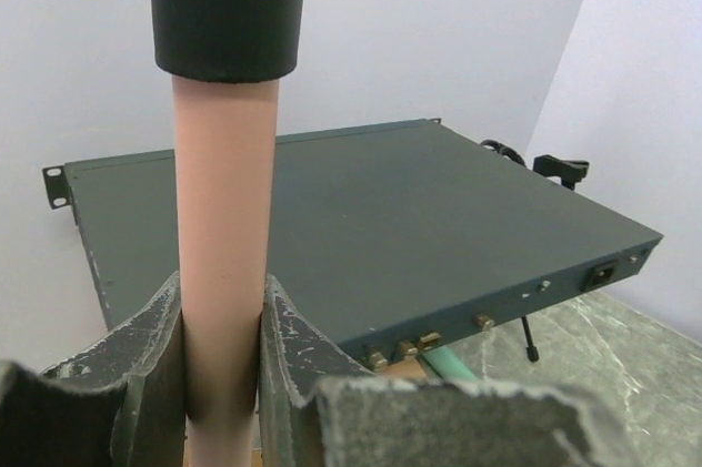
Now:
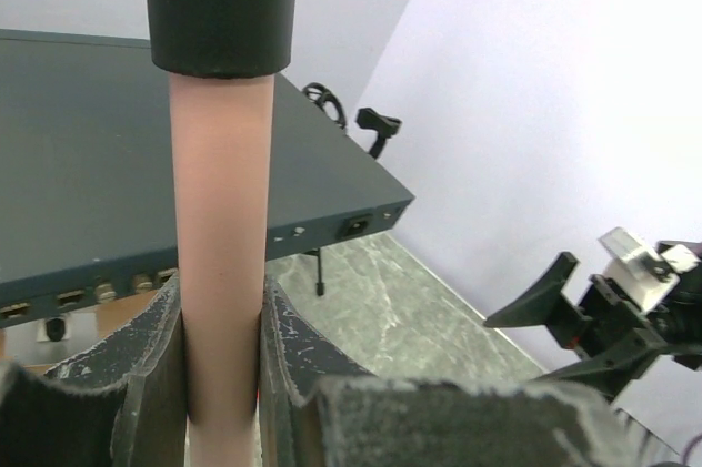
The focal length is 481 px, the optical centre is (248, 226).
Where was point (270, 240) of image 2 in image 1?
[517, 297]
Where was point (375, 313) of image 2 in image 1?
[608, 377]
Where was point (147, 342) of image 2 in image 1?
on the gripper
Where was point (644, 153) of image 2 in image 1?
out of view
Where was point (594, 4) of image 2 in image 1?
out of view
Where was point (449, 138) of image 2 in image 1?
[652, 170]
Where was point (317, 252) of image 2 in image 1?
[517, 314]
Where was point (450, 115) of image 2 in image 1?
[648, 146]
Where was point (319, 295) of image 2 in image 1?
[532, 361]
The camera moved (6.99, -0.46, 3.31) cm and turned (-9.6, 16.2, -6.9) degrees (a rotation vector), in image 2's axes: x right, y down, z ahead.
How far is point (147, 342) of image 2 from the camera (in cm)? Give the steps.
Same point in image 1: it moves with the camera, so can't triangulate
Depth ~ 8.9 cm
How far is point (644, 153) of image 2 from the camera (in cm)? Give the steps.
Same point in image 1: out of view, so can't triangulate
Depth ~ 70.0 cm
